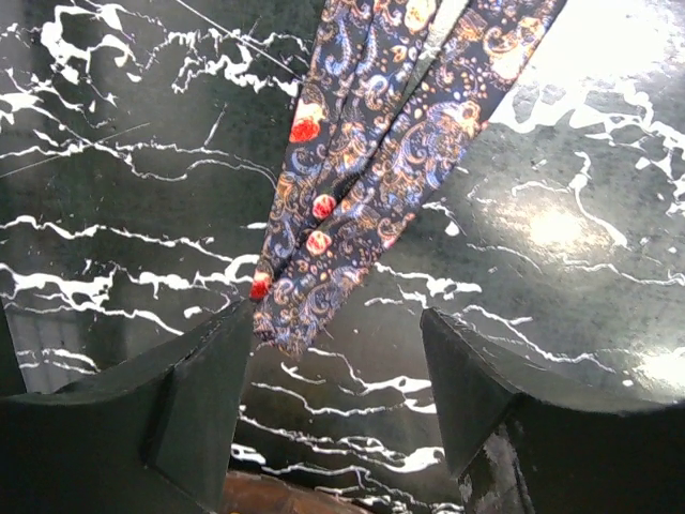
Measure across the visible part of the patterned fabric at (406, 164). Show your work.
True span ≈ 3.3 cm
Endpoints: (380, 145), (438, 188)
Span in the image = √((438 - 380)² + (188 - 145)²) = 72 px
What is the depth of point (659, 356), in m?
0.215
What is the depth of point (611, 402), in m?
0.070
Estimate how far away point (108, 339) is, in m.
0.254
